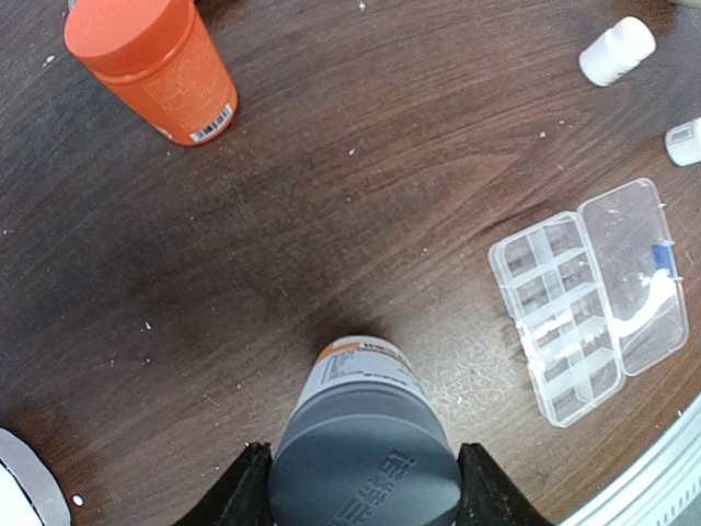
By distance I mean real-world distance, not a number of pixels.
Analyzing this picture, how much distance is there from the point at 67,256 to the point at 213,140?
127 millimetres

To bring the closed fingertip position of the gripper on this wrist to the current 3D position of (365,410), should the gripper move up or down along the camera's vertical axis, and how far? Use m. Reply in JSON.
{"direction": "up", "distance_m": 0.020}

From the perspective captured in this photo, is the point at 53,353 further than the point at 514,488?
Yes

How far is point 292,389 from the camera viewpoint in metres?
0.204

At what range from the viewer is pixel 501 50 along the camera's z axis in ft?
0.705

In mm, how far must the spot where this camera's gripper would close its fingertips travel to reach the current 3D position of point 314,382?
37

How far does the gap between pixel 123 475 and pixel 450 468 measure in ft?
0.782

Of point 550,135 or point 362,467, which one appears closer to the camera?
point 362,467

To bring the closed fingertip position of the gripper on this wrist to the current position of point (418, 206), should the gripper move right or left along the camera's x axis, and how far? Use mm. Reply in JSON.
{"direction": "right", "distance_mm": 33}

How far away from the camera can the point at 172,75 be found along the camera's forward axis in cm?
12.6

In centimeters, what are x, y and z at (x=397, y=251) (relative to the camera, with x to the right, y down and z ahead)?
(2.1, -1.3, 20.9)

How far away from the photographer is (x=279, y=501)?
7.8 centimetres

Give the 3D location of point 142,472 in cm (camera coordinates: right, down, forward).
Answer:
(-14.7, 13.5, 19.6)

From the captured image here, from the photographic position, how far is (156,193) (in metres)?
0.198

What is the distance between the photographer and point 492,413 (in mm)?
213

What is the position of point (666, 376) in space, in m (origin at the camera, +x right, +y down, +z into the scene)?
(0.254, 0.085, 0.226)

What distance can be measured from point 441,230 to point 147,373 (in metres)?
0.200

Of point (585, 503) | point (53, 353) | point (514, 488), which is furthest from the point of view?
point (585, 503)

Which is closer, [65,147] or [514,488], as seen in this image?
[514,488]

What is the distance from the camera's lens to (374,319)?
0.682 feet

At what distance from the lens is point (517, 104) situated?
21.5 centimetres

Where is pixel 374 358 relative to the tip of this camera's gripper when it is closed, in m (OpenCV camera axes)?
(0.004, -0.021, 0.044)

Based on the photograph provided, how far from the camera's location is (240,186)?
202mm

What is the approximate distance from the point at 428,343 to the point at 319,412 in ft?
0.429

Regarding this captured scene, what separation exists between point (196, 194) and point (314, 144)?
0.076 meters

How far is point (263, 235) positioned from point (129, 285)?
92 millimetres

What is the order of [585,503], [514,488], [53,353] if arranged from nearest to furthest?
1. [514,488]
2. [53,353]
3. [585,503]
